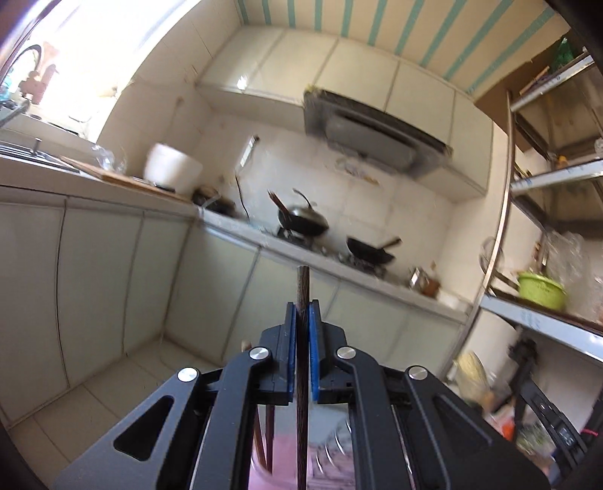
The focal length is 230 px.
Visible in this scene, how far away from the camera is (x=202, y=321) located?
41.66 inches

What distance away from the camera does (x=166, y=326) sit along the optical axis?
1.07 metres

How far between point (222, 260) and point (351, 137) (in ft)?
3.54

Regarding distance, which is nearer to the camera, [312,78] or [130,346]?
[130,346]

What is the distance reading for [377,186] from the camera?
1.54m

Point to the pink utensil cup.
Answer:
[279,464]

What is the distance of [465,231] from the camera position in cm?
129.3

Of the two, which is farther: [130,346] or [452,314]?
[452,314]

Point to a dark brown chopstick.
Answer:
(302,377)

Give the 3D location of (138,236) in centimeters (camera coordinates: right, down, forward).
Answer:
(-58.9, -4.3, 68.3)

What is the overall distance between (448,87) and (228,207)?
67.73 inches

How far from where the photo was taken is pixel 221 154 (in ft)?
5.14

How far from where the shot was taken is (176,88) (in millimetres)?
1022

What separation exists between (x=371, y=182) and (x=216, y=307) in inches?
50.05

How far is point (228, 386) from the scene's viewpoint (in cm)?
6.2

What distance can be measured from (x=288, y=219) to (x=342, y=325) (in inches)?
24.09

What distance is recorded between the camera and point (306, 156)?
1550 mm

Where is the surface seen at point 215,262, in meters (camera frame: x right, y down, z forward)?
(-0.408, 0.062, 1.038)
